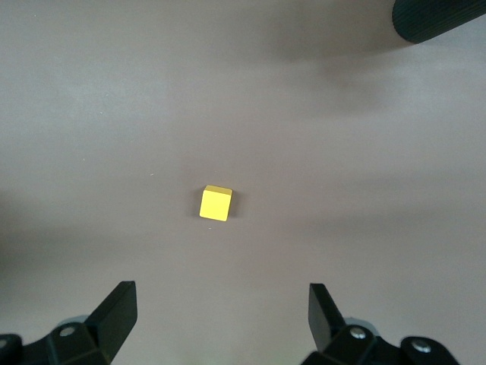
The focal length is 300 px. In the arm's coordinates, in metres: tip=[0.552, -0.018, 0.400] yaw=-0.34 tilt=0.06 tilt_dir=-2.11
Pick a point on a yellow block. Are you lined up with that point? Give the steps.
Yellow block: at (216, 198)
Spot straight below the gripper: (239, 178)
Error right in the picture ≈ -0.039 m
Error up in the picture ≈ -0.027 m
Picture right, in the arm's axes = (cos(yaw), sin(yaw)) = (cos(-0.34), sin(-0.34)) = (0.943, -0.333)
Picture up, in the arm's axes = (-sin(yaw), cos(yaw)) = (0.333, 0.943)
Move = error right × picture right + error up × picture up = -0.039 × (0.943, -0.333) + (-0.027) × (0.333, 0.943) = (-0.046, -0.012) m
Target = tip + move = (0.552, -0.018) + (-0.046, -0.012) = (0.506, -0.030) m
Length of the move = √((-0.046)² + (-0.012)²) = 0.048 m
Lined up (within 0.02 m)? 0.048 ≥ 0.02, so no
